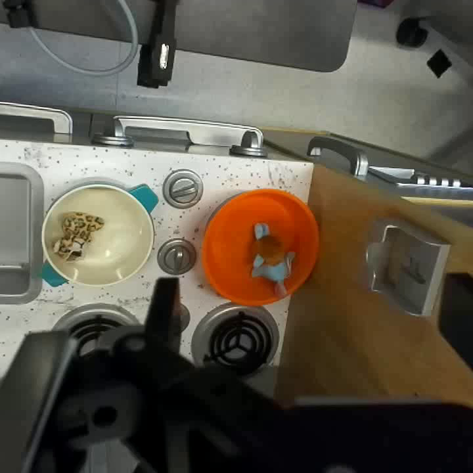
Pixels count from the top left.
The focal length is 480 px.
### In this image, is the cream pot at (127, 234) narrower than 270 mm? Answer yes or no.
Yes.

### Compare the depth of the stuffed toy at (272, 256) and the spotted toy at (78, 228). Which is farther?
stuffed toy

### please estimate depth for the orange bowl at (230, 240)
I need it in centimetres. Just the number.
64.4

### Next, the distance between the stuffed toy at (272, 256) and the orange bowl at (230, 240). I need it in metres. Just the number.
0.062

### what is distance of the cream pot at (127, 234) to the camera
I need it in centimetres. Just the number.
59.5

